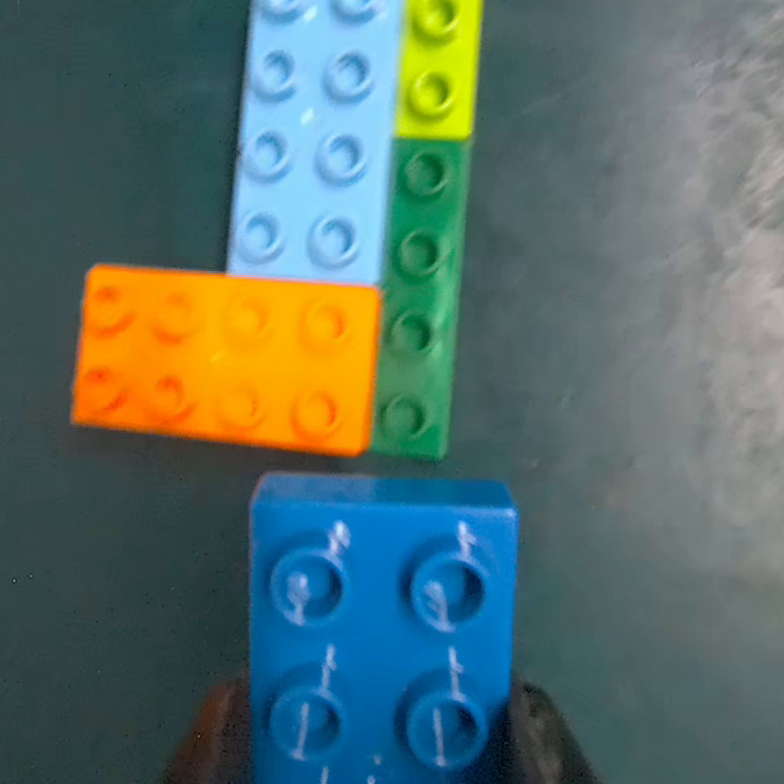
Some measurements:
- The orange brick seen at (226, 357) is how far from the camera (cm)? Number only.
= 14.5
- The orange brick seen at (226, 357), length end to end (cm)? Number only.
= 6.4
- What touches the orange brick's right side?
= A green brick
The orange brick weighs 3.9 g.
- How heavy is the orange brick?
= 3.9 g
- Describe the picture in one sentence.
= A gripper holds a blue toy brick near a group of light blue, lime, green and orange bricks on a dark surface.
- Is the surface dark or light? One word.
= Dark
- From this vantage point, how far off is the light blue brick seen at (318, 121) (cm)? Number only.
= 14.6
